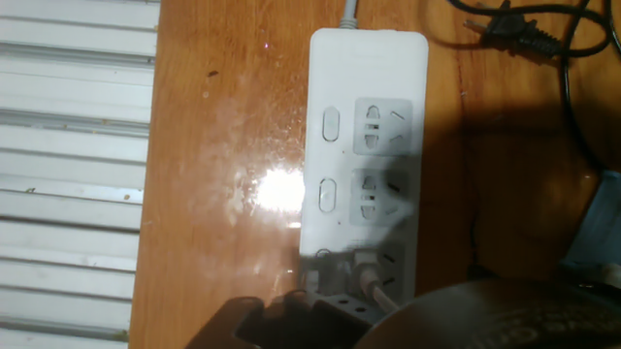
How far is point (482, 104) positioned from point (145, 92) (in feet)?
0.735

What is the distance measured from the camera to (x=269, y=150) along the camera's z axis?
29.1 cm

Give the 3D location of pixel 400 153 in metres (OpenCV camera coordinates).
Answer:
(0.049, -0.013, 0.258)

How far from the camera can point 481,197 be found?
288 millimetres

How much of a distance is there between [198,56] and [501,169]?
21.3 centimetres

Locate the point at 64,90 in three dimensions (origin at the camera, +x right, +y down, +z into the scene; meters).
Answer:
(-0.170, -0.058, 0.297)

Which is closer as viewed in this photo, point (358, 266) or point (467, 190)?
point (358, 266)

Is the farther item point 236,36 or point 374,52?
point 236,36

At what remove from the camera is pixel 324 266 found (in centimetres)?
25.9

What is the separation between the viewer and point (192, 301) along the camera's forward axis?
29.1cm

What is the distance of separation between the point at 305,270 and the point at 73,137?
18.1 cm

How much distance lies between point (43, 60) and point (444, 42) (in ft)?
0.881

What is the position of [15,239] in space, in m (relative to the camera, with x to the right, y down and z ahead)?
(-0.204, 0.043, 0.297)

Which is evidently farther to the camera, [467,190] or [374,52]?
[467,190]

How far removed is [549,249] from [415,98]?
0.135m

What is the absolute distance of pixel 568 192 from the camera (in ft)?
0.940

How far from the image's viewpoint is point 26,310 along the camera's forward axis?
0.973 feet

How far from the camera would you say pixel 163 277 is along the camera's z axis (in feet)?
0.958

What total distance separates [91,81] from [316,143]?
0.531ft

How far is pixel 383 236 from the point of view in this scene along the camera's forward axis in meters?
0.258

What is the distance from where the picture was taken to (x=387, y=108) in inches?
10.14
